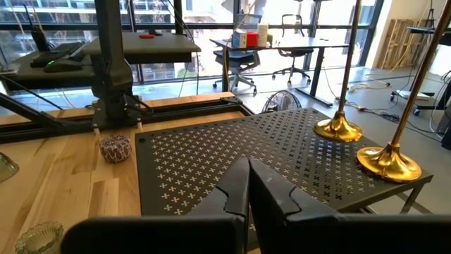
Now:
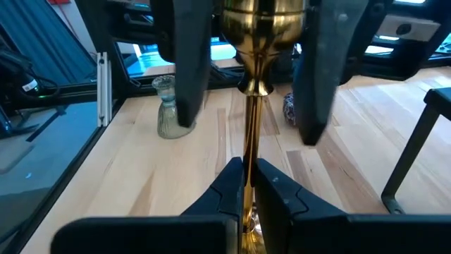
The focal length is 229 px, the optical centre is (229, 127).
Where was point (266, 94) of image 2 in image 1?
moved
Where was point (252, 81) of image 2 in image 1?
moved
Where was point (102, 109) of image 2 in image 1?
out of view
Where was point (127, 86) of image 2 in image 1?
out of view
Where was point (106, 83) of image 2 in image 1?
out of view
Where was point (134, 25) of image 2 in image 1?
moved
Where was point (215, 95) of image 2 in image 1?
[52, 142]
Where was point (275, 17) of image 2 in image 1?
moved
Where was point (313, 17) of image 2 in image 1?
moved
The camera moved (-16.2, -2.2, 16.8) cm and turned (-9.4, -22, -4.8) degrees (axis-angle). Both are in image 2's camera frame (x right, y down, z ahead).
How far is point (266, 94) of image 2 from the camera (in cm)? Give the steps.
In image 1: it moved, so can't triangulate
Depth by eye ≈ 8.5 cm
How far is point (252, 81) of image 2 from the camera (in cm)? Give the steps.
In image 1: it moved, so can't triangulate
Depth by eye ≈ 8.3 cm
